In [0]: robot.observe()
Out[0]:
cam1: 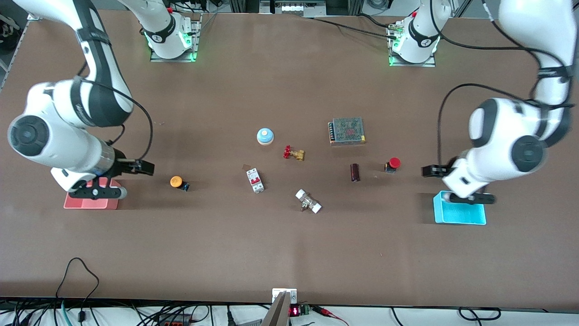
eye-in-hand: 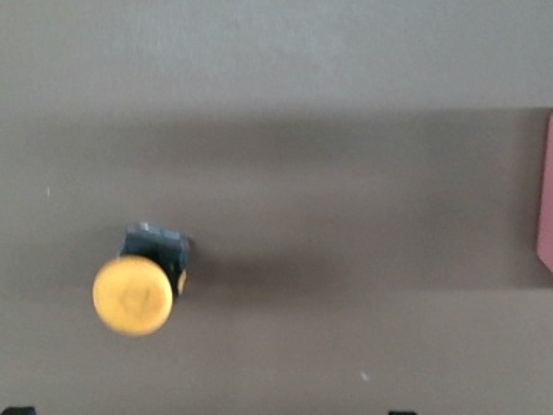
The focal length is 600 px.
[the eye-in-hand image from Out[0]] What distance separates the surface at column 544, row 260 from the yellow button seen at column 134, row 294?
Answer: Roughly 24.2 cm in a straight line.
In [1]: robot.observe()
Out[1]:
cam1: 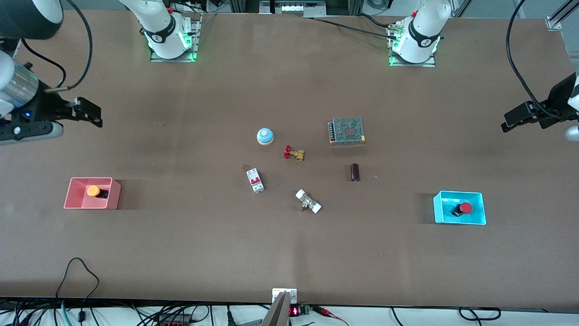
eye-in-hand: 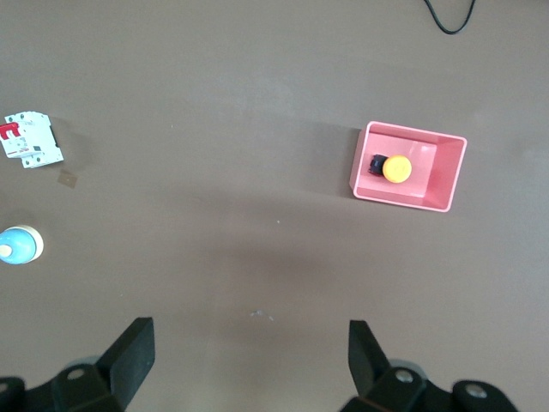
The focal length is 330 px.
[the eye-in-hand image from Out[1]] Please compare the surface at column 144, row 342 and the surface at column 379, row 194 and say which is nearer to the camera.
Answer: Going with the surface at column 144, row 342.
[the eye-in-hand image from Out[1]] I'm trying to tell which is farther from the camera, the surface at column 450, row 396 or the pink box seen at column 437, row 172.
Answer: The pink box seen at column 437, row 172 is farther.
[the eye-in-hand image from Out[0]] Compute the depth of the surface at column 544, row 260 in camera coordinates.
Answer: Around 36.2 cm.
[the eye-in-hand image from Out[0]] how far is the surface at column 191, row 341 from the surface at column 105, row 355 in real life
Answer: I get 5.6 cm.
